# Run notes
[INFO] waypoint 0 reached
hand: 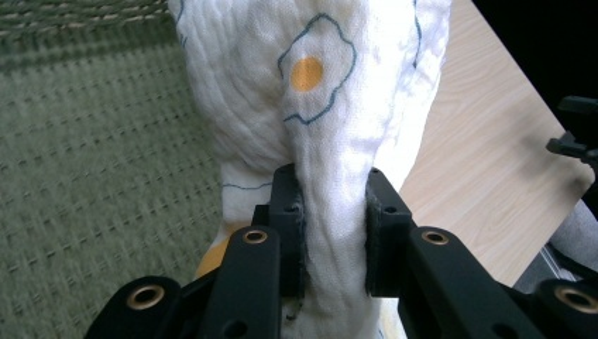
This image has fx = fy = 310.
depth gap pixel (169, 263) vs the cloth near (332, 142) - 16.6 cm
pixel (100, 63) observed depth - 28.3 cm
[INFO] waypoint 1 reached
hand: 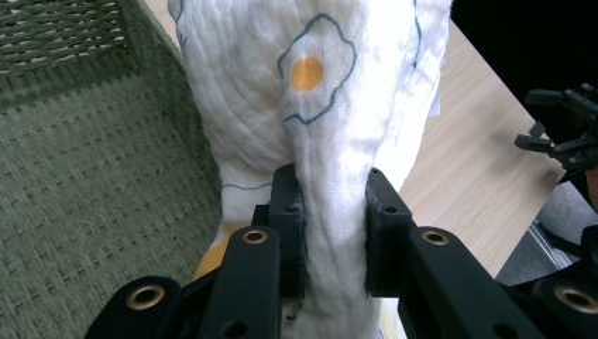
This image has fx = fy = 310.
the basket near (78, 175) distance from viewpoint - 26.5 cm
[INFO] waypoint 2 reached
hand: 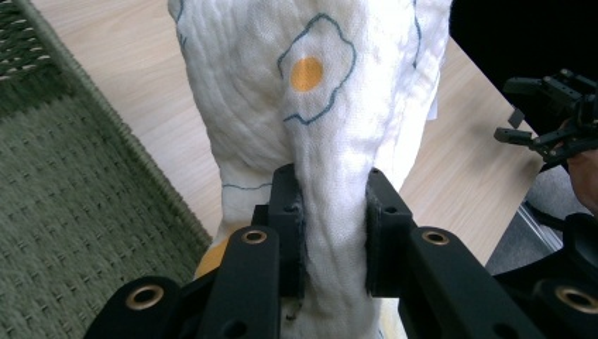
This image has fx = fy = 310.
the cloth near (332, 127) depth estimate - 8.2 cm
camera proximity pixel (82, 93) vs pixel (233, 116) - pixel (233, 116)
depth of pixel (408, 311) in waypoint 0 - 7.3 cm
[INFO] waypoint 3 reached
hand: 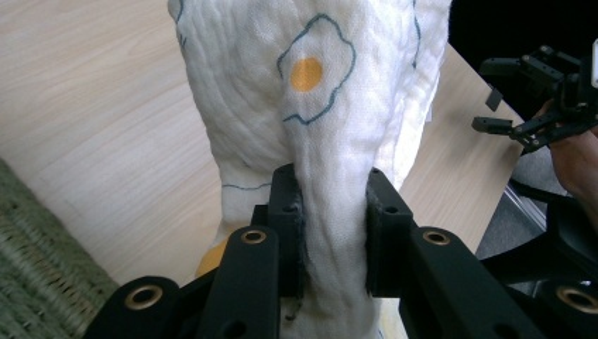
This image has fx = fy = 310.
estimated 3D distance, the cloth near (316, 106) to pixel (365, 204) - 3.0 cm
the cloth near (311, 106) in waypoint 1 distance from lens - 8.4 cm
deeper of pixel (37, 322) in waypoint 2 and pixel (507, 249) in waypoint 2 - pixel (507, 249) in waypoint 2
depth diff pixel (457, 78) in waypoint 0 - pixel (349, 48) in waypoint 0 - 41.5 cm
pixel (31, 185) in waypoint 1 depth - 25.1 cm
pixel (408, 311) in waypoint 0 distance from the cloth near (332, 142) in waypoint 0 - 4.6 cm
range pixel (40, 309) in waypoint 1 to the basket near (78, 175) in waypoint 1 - 10.6 cm
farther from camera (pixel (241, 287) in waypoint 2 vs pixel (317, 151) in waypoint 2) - pixel (317, 151) in waypoint 2
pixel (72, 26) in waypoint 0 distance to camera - 28.1 cm
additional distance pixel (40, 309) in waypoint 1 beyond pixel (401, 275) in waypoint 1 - 14.7 cm
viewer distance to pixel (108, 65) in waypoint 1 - 30.8 cm
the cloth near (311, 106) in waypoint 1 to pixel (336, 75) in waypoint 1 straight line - 1.0 cm
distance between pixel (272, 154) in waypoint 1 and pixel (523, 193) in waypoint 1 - 51.6 cm
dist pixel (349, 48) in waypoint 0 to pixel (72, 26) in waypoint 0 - 31.8 cm
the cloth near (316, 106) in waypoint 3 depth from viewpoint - 8.1 cm
